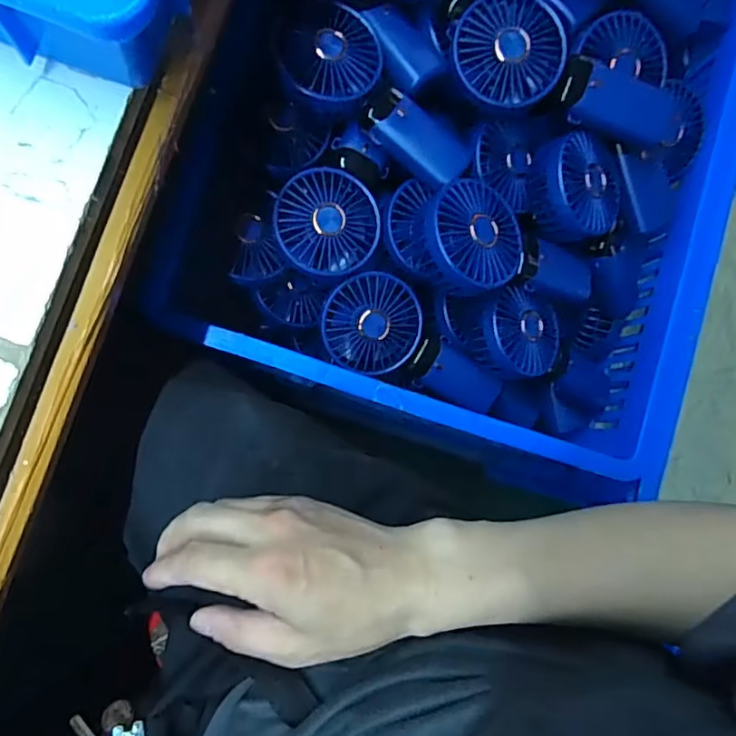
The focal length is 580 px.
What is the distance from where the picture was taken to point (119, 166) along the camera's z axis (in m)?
0.310

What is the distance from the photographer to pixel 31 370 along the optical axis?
0.286 m

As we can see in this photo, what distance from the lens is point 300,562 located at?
27.5 cm

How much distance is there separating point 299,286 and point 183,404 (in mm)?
190

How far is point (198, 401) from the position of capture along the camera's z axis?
407mm

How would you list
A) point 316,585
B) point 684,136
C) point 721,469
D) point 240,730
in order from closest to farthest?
point 316,585 < point 240,730 < point 684,136 < point 721,469

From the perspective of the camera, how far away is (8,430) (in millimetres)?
283

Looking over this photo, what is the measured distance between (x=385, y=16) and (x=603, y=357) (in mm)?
381

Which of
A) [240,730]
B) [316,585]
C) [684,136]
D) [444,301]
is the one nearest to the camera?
[316,585]

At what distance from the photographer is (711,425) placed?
1.011 metres

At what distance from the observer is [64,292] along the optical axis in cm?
29.4

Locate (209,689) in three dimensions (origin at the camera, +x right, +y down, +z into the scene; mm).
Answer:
(-111, 226, 395)

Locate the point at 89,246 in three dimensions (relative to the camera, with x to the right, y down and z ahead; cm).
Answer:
(-14.9, -6.4, 30.5)

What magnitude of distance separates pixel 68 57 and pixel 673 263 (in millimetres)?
518

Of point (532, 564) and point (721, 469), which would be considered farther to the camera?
point (721, 469)

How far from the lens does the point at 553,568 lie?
0.307 meters

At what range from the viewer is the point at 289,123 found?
496mm

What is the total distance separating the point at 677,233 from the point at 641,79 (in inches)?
5.62

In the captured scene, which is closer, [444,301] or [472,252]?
[472,252]

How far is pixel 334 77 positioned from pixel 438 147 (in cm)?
9.9

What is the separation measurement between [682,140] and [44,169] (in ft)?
1.918

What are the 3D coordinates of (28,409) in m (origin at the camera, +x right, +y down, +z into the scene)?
(-0.178, 0.022, 0.294)
